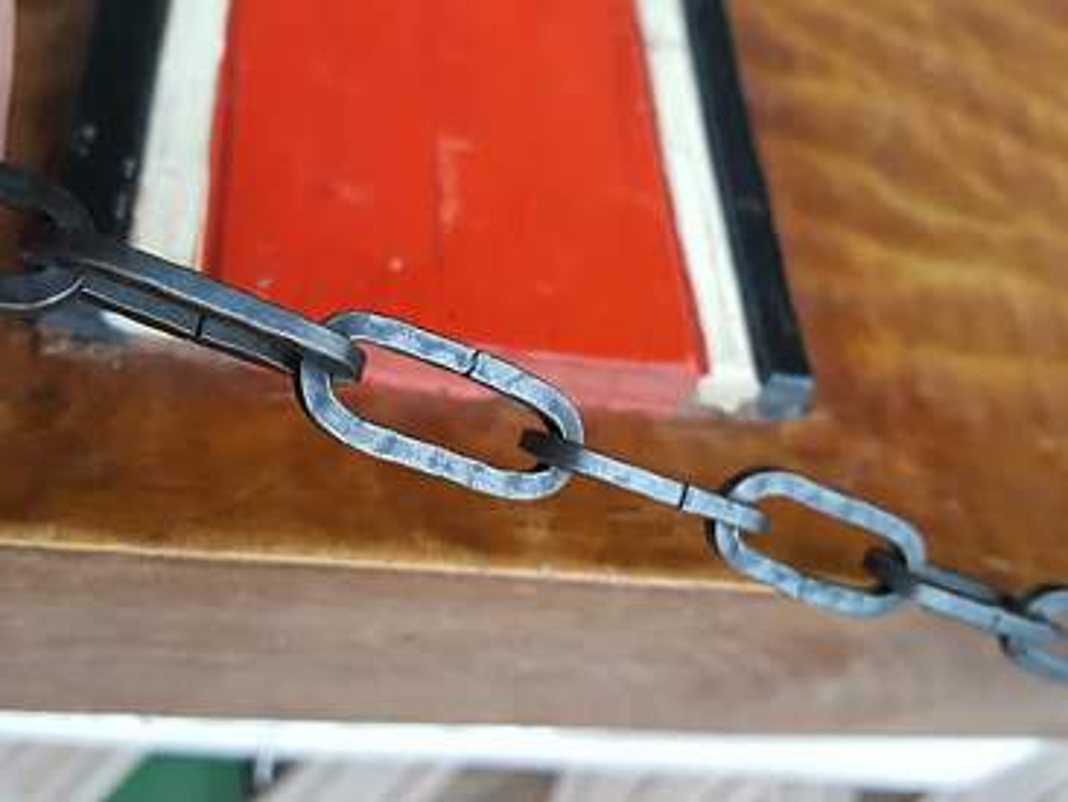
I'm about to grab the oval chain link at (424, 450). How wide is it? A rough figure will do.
12 mm.

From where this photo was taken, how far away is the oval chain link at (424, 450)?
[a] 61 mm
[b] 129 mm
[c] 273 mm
c

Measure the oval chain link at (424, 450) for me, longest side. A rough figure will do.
26 mm.

